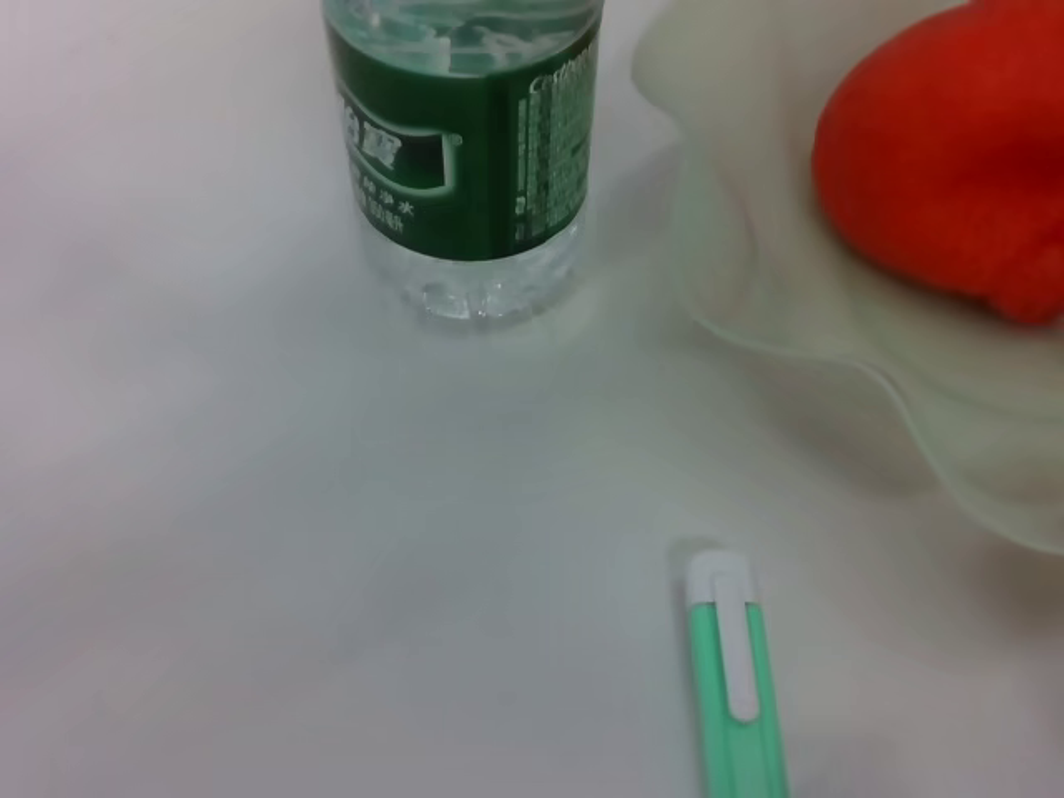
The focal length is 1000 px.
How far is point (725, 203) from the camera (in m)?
0.270
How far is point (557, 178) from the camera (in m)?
0.229
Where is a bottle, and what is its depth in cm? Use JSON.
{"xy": [467, 150], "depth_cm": 21.2}
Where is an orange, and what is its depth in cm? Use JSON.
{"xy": [956, 158], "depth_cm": 23.9}
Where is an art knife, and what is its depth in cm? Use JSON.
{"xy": [732, 700], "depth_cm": 20.7}
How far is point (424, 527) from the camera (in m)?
0.231
